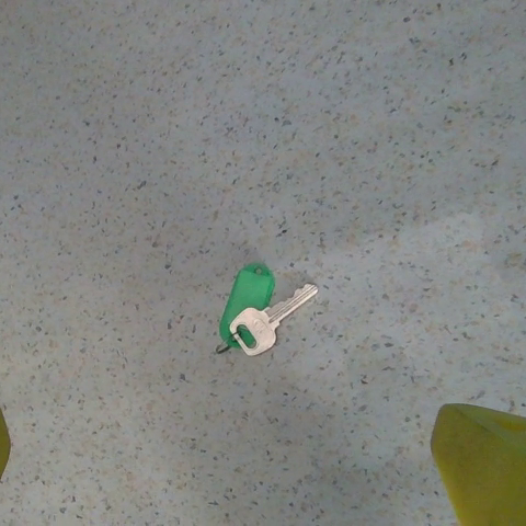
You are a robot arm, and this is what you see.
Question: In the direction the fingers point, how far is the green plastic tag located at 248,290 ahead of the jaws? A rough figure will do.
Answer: 144 mm

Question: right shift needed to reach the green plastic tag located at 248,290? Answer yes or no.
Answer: Yes

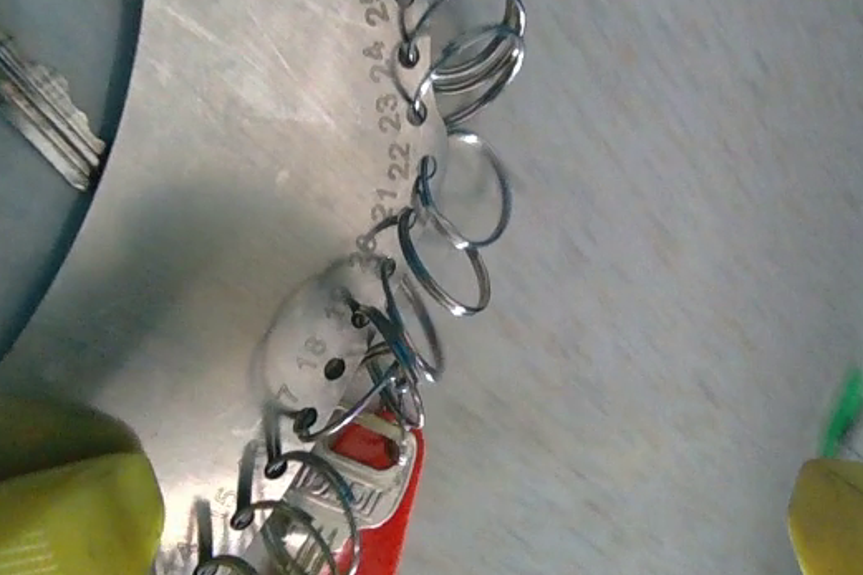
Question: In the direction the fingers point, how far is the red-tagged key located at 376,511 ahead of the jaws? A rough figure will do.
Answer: 17 mm

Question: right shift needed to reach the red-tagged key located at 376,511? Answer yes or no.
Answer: No

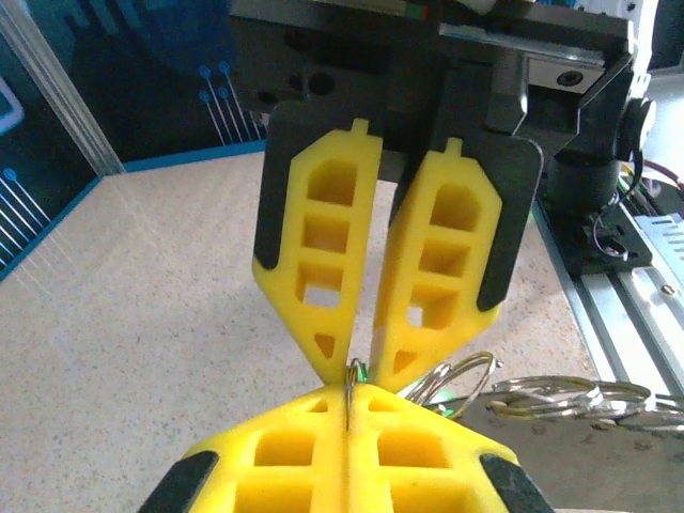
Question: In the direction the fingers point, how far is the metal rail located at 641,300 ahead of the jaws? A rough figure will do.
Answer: 223 mm

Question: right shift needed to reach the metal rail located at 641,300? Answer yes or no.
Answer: Yes

